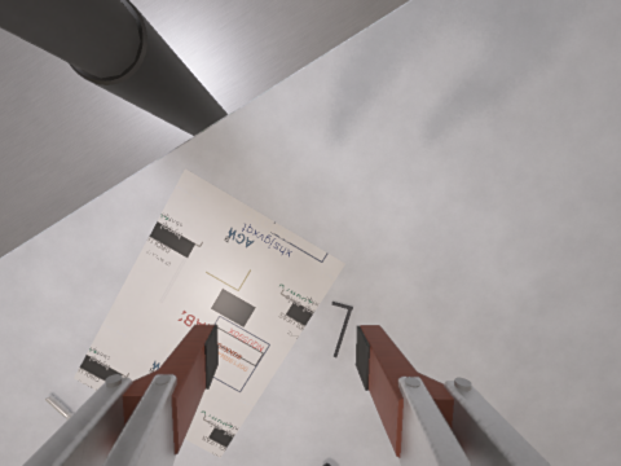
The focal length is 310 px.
What distance separates the hex key at x=344, y=325 from the camera (inches)?
14.6
Estimate the distance between the camera and point x=497, y=268. I need it in inches.
14.8
Would you say point x=419, y=163 is behind point x=30, y=33, depth-wise, from the camera's view? Write 1 for yes and 0 for no.
1
Depth-wise, which is further back, point x=353, y=171 or point x=598, y=454?
point x=598, y=454
Is point x=352, y=198 at a shallower depth than point x=353, y=18? Write 1 for yes and 0 for no.
1
Not the pixel distance, the real one: how far is point x=353, y=171 from the hex key at x=344, y=325 (inches)?
7.0
